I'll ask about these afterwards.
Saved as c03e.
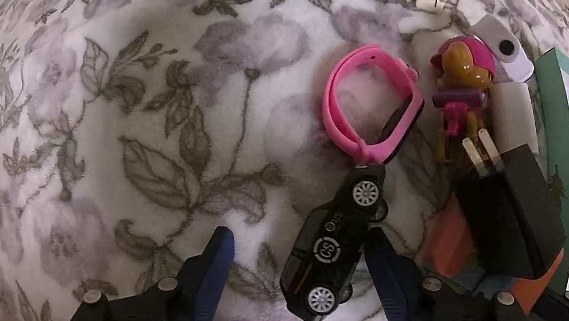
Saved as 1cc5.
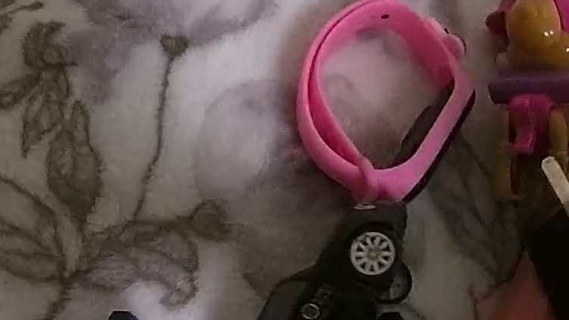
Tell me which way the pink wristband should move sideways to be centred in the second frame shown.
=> left
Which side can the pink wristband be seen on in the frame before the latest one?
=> right
